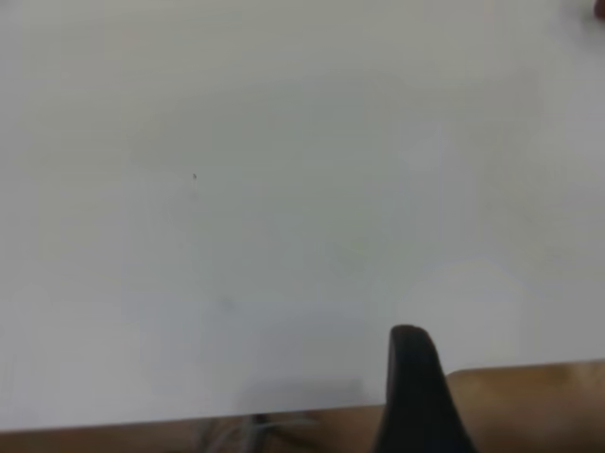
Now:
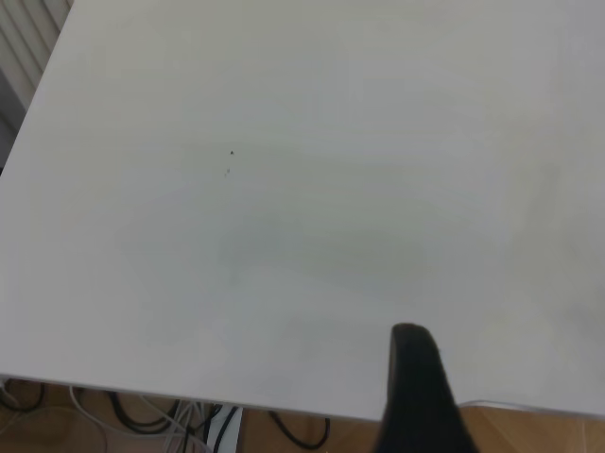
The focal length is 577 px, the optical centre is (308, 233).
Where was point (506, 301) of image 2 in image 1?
[476, 272]
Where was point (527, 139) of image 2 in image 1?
[475, 101]
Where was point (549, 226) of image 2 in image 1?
[506, 190]
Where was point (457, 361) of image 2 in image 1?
[441, 338]
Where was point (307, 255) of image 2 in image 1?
[290, 265]
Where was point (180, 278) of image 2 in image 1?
[180, 312]
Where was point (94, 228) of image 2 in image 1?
[89, 281]
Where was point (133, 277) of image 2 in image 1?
[138, 320]
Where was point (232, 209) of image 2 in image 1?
[210, 235]
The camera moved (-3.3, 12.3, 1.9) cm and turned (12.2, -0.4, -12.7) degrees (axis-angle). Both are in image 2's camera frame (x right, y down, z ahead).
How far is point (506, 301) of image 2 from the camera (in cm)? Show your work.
Match in image 1: (476, 272)
Lens distortion: small
Without the rotation = (476, 272) rotated by (-12.2, 0.4, 12.7) degrees = (461, 437)
Parallax in y = 437 - 301 = 136 px
Pixels from centre = 437 - 233 = 204 px
Depth = (focal length × move down - pixels from centre × move ahead) / parallax = (577 × 12.3 - 204 × 1.9) / 136 = (7097.1 - 387.6) / 136 = 6709.5 / 136 = 49.3 cm
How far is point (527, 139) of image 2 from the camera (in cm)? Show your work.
Match in image 1: (475, 101)
Lens distortion: small
Without the rotation = (475, 101) rotated by (-12.2, 0.4, 12.7) degrees = (487, 264)
Parallax in y = 264 - 139 = 125 px
Pixels from centre = 264 - 233 = 31 px
Depth = (focal length × move down - pixels from centre × move ahead) / parallax = (577 × 12.3 - 31 × 1.9) / 125 = (7097.1 - 58.9) / 125 = 7038.2 / 125 = 56.3 cm
